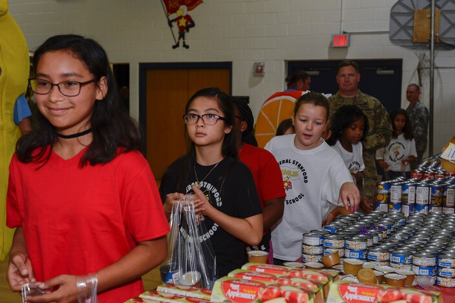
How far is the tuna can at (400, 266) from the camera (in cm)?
203.7
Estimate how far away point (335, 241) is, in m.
2.133
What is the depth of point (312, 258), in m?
2.139
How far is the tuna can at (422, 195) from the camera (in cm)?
318.8
